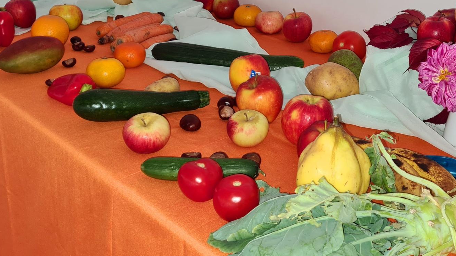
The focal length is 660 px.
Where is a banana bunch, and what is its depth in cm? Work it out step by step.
Position in the image: (415, 169)
Edges: (353, 141), (455, 187)
Apparent size = √((455 - 353)² + (187 - 141)²) = 112 px
Actual size ≈ 15.6 cm
Depth = focal length · actual size / apparent size = 660 · 15.6 / 112 = 91.9 cm
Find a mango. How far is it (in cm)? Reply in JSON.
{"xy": [31, 55], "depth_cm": 131.2}
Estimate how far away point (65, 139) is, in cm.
110.3
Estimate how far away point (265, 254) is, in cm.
76.9
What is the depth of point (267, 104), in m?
1.160
